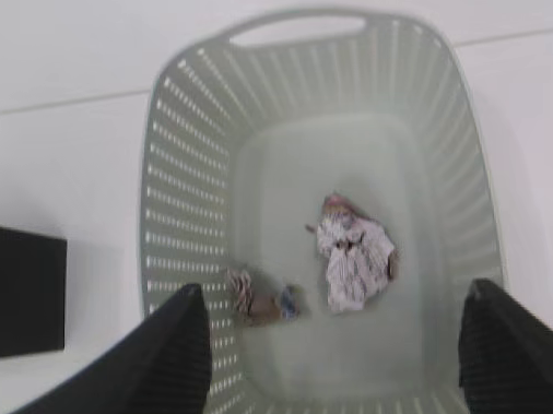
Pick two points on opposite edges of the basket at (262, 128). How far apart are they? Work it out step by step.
Physical size: about 15.9 cm
Opposite edges: (141, 239), (496, 235)
Size in pixels = sqrt((496 - 141)^2 + (239 - 235)^2) = 355 px
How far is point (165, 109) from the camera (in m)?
0.27
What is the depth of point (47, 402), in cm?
7.4
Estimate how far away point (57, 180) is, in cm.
35.5
